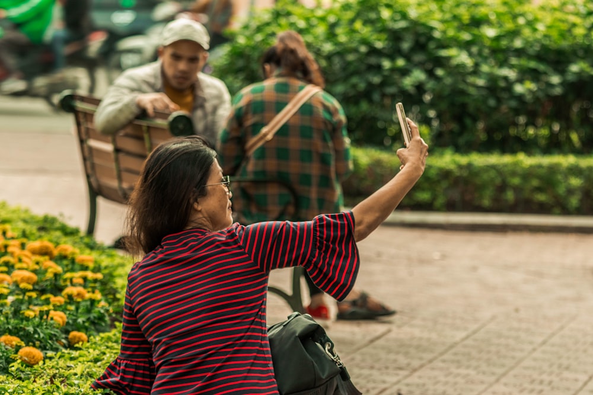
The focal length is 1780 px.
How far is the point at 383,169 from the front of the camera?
58.0 feet

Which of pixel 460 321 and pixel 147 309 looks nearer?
pixel 147 309

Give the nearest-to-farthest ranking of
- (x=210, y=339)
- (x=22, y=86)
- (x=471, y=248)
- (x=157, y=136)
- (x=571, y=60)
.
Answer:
(x=210, y=339)
(x=157, y=136)
(x=471, y=248)
(x=571, y=60)
(x=22, y=86)

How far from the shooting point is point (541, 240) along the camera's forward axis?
1631 cm

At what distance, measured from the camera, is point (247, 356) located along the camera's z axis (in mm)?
4869

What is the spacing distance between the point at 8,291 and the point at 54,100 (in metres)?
24.9

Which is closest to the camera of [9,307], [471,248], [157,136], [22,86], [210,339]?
[210,339]

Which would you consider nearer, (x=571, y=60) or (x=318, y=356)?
(x=318, y=356)

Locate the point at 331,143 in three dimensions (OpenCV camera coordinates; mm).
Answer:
(195, -302, 9847)

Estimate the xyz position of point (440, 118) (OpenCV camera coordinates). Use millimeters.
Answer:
(1553, -849, 19169)

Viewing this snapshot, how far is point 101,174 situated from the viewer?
10933mm

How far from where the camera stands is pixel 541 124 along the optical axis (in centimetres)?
1994

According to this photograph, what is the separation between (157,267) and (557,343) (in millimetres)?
5403

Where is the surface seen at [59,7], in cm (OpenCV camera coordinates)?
(-428, -344, 3219)

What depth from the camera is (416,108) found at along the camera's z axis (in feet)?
62.5

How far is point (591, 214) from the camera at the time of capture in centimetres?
1808

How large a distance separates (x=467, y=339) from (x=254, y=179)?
161 cm

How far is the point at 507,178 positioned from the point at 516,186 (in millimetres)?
139

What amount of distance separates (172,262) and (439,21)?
14845 millimetres

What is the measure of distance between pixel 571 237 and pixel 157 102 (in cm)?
815

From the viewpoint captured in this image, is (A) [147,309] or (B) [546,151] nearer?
(A) [147,309]

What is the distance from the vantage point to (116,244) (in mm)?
10714

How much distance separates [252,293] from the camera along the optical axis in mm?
4934
